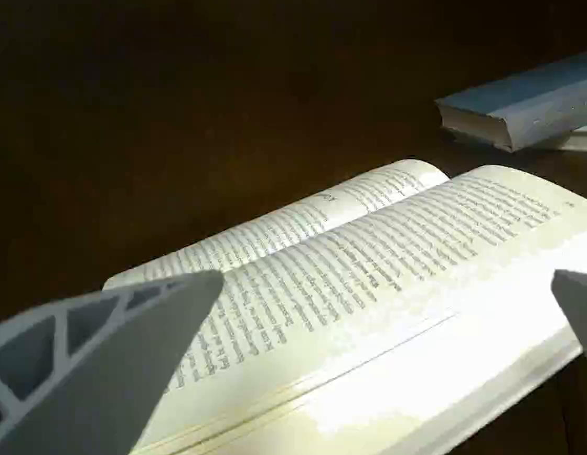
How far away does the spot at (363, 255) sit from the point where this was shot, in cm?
23.3

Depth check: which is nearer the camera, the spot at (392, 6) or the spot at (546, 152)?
spot at (546, 152)

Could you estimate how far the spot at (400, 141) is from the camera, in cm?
53.5

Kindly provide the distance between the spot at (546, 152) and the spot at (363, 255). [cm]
27.1

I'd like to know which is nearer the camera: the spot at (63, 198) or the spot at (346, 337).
spot at (346, 337)

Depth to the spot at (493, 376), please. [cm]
17.1

